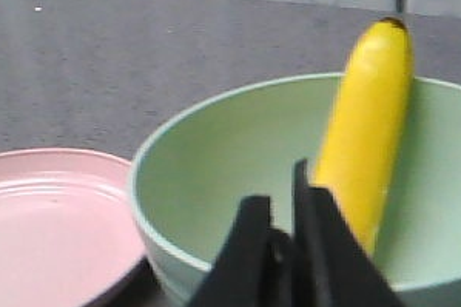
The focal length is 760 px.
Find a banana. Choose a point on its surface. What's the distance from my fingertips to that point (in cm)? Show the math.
Where the fingertips would meet: at (294, 251), depth ≈ 11.7 cm
Banana: at (356, 159), depth ≈ 39.5 cm
Forward = object depth - fingertip depth = 39.5 - 11.7 = 27.8 cm
Right of the fingertips ≈ 4.0 cm
Down from the fingertips ≈ 2.9 cm
Straight-line distance = √(forward² + right² + down²) = √(27.8² + 4.0² + 2.9²) = 28.2 cm
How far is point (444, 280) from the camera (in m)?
0.264
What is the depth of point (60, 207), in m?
0.498
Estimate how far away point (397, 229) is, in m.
0.424
